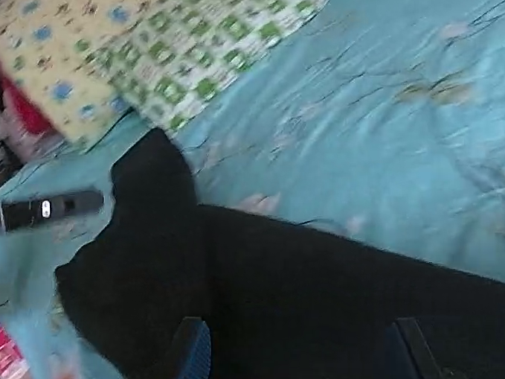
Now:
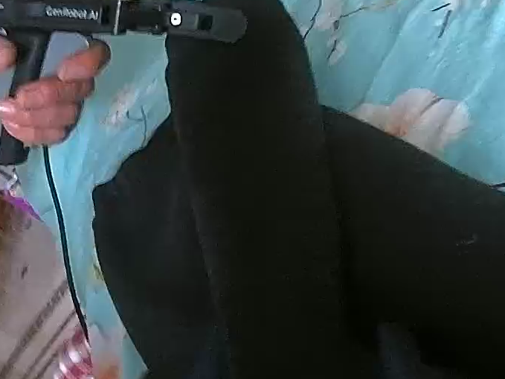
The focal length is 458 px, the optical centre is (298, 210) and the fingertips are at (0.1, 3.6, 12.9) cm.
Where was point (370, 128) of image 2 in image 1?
[231, 211]
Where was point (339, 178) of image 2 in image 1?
[210, 250]
